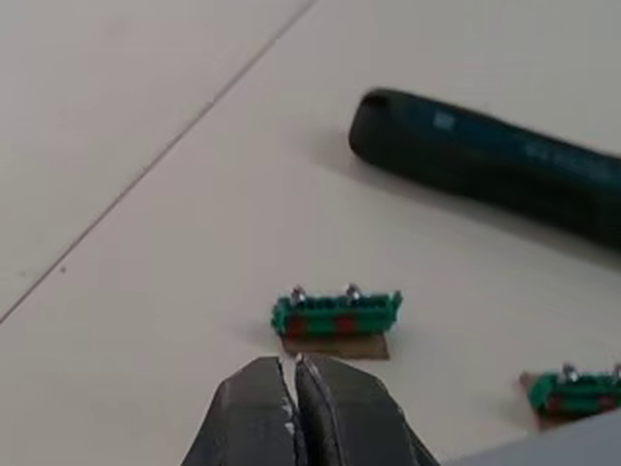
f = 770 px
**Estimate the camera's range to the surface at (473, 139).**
I'd say 0.358 m.

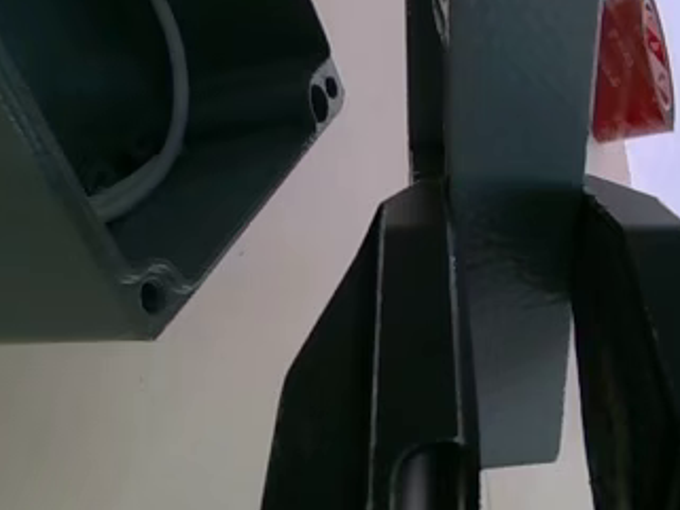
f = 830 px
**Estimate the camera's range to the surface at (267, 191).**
I'd say 0.147 m.

